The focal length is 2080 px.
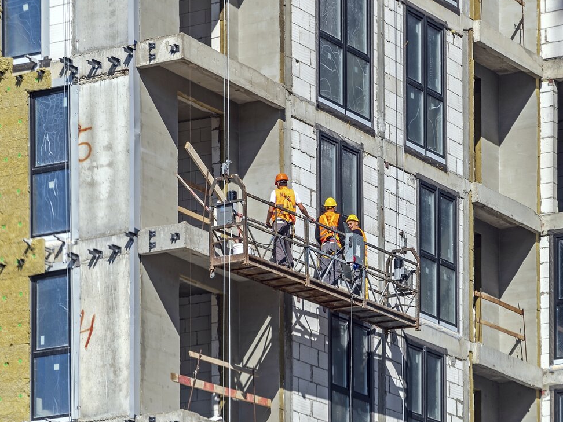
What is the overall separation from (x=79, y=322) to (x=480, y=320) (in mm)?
15052

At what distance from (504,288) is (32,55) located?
17.4m

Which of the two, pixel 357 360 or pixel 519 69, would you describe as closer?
pixel 357 360

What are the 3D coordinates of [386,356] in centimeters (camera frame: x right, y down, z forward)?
(237, 328, 4687)

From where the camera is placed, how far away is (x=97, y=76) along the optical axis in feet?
135

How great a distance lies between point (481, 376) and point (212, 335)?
1095cm

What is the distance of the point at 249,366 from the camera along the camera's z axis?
43181 millimetres

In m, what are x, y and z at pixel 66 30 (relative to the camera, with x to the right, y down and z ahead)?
(-4.32, -3.63, 41.72)

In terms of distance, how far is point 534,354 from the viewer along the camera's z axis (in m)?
53.5

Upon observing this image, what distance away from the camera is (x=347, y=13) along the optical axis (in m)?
47.3

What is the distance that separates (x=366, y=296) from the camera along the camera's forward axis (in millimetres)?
43497

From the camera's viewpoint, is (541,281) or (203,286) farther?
(541,281)

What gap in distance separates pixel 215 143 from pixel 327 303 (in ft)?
14.6

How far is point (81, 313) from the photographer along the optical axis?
4012 cm

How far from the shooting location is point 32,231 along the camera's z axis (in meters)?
41.2

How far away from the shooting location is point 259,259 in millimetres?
40061

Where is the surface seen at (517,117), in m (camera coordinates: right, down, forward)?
(6.28, -2.50, 55.23)

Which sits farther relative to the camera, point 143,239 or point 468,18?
point 468,18

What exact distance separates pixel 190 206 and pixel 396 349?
6.07 metres

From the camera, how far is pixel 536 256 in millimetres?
54093

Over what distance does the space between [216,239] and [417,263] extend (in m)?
6.56
